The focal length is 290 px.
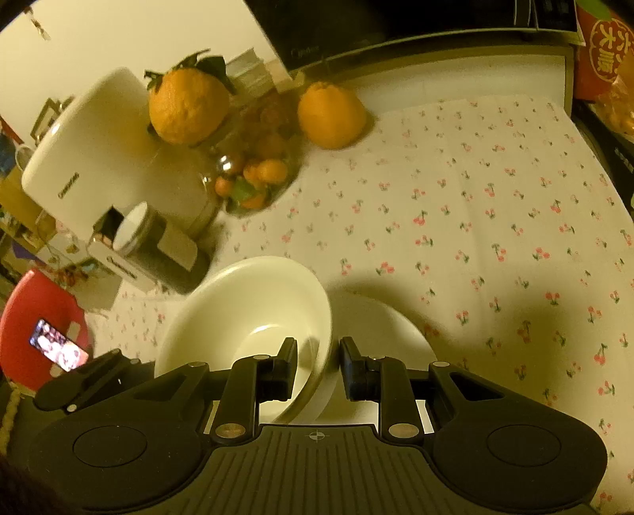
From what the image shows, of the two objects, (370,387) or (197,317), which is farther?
(197,317)

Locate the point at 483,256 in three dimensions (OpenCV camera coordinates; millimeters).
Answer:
(149, -17, 238)

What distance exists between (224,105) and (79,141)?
19.2 cm

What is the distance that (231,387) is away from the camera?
76 millimetres

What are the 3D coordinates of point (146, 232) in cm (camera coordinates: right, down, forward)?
(-19.7, -4.8, 29.9)

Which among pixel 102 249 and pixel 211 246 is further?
pixel 211 246

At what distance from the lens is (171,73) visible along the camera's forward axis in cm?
24.7

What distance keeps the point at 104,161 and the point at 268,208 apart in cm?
23.5

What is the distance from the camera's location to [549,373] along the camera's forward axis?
0.543 ft

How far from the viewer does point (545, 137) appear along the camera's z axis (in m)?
0.265

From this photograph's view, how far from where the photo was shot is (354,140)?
40.0cm

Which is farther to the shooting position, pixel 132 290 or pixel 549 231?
pixel 132 290

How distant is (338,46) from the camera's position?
307mm

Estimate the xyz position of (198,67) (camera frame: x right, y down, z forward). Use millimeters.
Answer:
(-142, -247, 269)

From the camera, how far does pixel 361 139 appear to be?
395 mm

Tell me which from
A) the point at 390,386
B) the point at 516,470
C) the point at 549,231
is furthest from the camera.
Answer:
the point at 549,231

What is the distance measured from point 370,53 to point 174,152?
1.052ft

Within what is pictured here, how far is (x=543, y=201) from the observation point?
233 mm

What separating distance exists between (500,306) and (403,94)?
35.6 cm

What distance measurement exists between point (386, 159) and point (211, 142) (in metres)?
0.220

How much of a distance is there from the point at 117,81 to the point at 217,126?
189 mm

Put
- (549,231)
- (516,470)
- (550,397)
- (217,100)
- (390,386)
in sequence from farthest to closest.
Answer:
(217,100), (549,231), (550,397), (390,386), (516,470)

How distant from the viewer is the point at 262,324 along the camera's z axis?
18.7 cm
